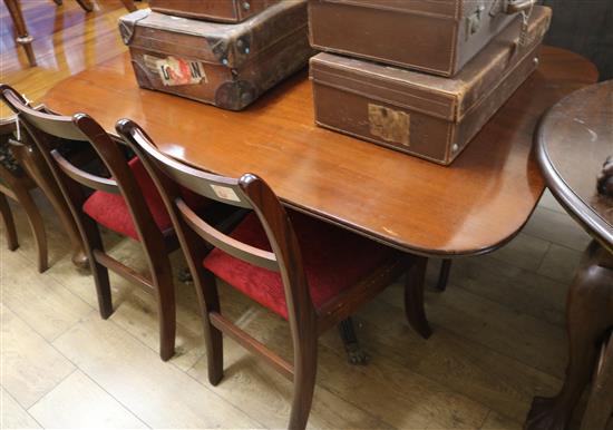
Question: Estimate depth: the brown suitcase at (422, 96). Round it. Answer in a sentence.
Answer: The depth is 1.7 meters.

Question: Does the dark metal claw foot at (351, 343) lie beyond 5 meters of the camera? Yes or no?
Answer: no

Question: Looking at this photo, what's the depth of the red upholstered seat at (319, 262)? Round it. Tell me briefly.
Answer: Approximately 1.9 meters.

